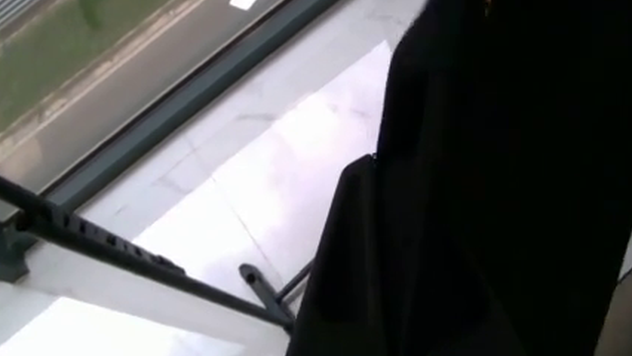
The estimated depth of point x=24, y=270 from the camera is 1.4m.
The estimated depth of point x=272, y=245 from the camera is 1.2m.
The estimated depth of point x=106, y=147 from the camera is 1.4m.
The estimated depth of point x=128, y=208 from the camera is 1.4m.
